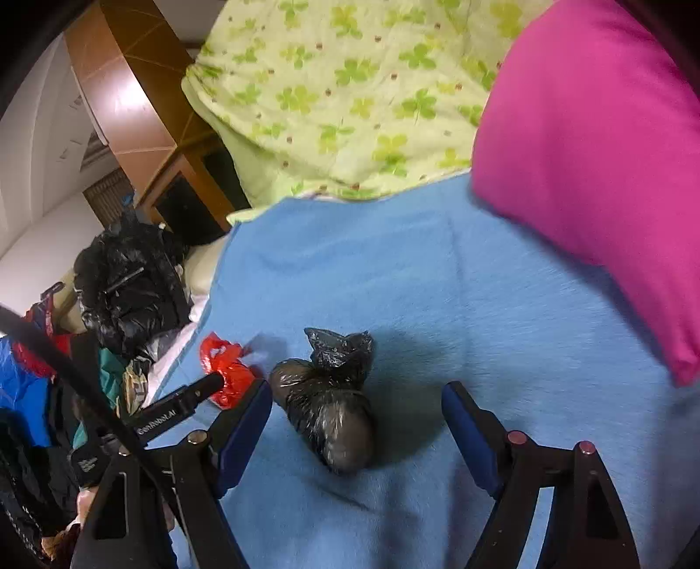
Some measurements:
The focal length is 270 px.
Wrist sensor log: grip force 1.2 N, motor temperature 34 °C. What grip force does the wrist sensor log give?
1.2 N
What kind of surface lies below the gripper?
A blue cloth
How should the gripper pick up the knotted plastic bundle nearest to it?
Grip it gently around its gathered, knotted part so the thin plastic doesn't tear.
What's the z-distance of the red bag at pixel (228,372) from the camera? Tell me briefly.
9.9 inches from the camera.
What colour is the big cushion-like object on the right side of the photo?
It is bright pink.
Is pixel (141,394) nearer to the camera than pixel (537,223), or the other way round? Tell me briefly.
Pixel (537,223) sits closer.
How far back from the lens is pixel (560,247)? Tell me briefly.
I'd say 7.3 inches.
